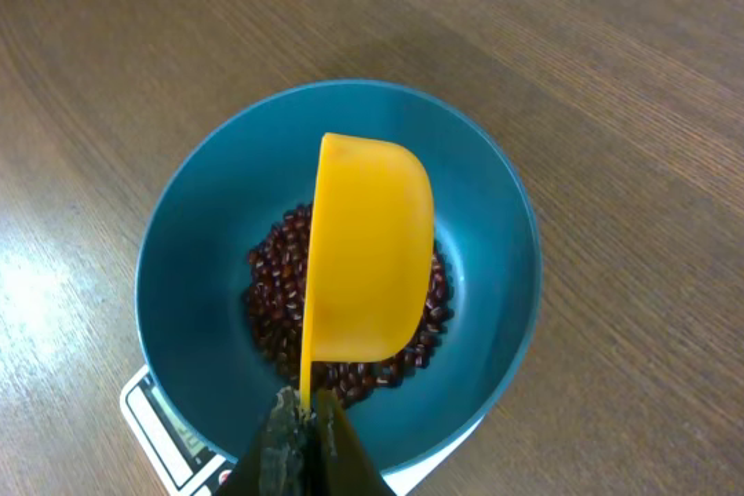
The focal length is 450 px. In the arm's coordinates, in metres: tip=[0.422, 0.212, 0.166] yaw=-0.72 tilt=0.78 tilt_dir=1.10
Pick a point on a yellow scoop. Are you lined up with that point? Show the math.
Yellow scoop: at (372, 234)
Where the gripper would land if it went straight down: (376, 404)
Gap right in the image: about 0.015 m
Gap up in the image: about 0.039 m
Image right, in the arm's axes = (cos(yaw), sin(yaw)) = (cos(-0.72), sin(-0.72)) = (0.752, -0.659)
Image up, in the arm's axes = (-sin(yaw), cos(yaw)) = (0.659, 0.752)
Move = gap right * image right + gap up * image up = 0.015 * (0.752, -0.659) + 0.039 * (0.659, 0.752) = (0.037, 0.019) m
Goal = tip + move = (0.422, 0.212) + (0.037, 0.019) = (0.459, 0.231) m
Length of the move = sqrt(0.037^2 + 0.019^2) = 0.042 m
Lined up (within 0.02 m)? 0.042 >= 0.02, so no
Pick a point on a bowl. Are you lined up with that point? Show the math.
Bowl: at (243, 178)
Where the gripper would land if it went straight down: (376, 404)
Gap right in the image: about -0.063 m
Gap up in the image: about 0.114 m
Image right, in the arm's axes = (cos(yaw), sin(yaw)) = (cos(-0.72), sin(-0.72)) = (0.752, -0.659)
Image up, in the arm's axes = (-sin(yaw), cos(yaw)) = (0.659, 0.752)
Move = gap right * image right + gap up * image up = -0.063 * (0.752, -0.659) + 0.114 * (0.659, 0.752) = (0.028, 0.127) m
Goal = tip + move = (0.422, 0.212) + (0.028, 0.127) = (0.450, 0.339) m
Length of the move = sqrt(0.028^2 + 0.127^2) = 0.130 m
Lined up (within 0.02 m)? 0.130 >= 0.02, so no
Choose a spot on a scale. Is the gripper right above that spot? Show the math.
Scale: at (192, 467)
Where the gripper would land if it went straight down: (376, 404)
Gap right in the image: about -0.109 m
Gap up in the image: about -0.036 m
Image right, in the arm's axes = (cos(yaw), sin(yaw)) = (cos(-0.72), sin(-0.72)) = (0.752, -0.659)
Image up, in the arm's axes = (-sin(yaw), cos(yaw)) = (0.659, 0.752)
Move = gap right * image right + gap up * image up = -0.109 * (0.752, -0.659) + (-0.036) * (0.659, 0.752) = (-0.106, 0.045) m
Goal = tip + move = (0.422, 0.212) + (-0.106, 0.045) = (0.316, 0.257) m
Length of the move = sqrt((-0.106)^2 + 0.045^2) = 0.115 m
Lined up (within 0.02 m)? 0.115 >= 0.02, so no
